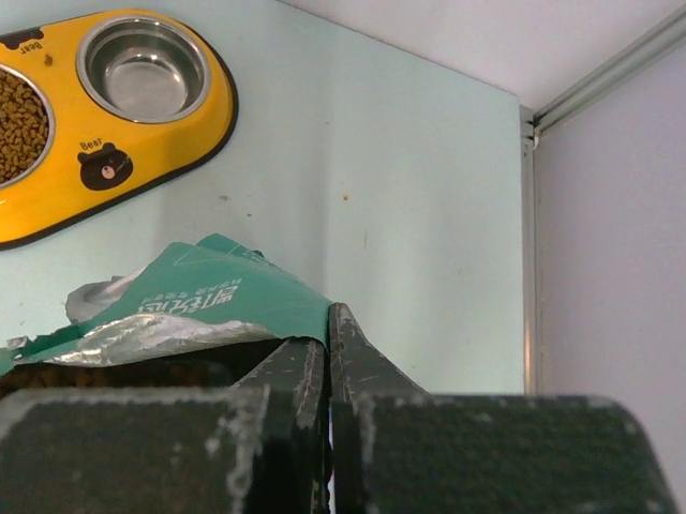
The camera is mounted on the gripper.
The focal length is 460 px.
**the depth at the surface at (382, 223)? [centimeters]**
59.7 centimeters.

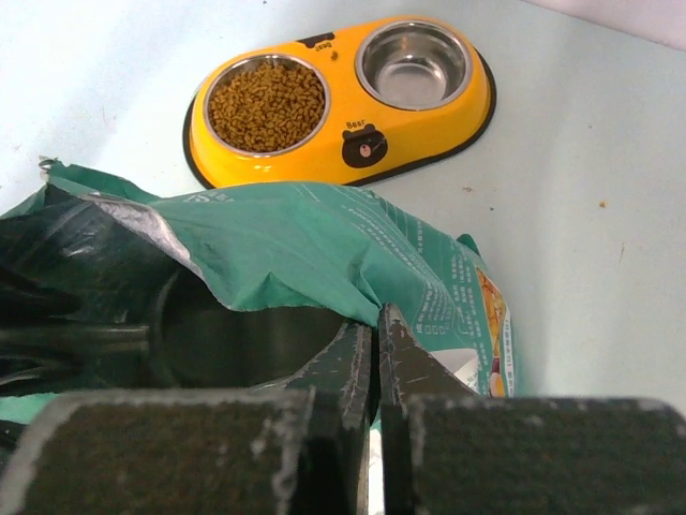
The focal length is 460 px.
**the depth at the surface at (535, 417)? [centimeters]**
3.3 centimeters.

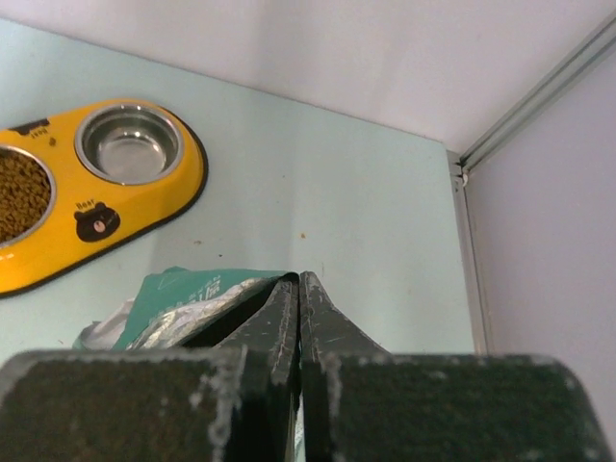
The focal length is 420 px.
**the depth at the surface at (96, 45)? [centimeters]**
65.3 centimeters.

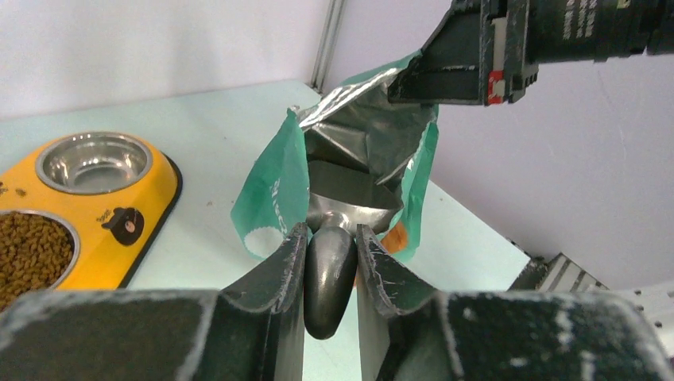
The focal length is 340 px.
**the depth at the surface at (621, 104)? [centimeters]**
53.5 centimeters.

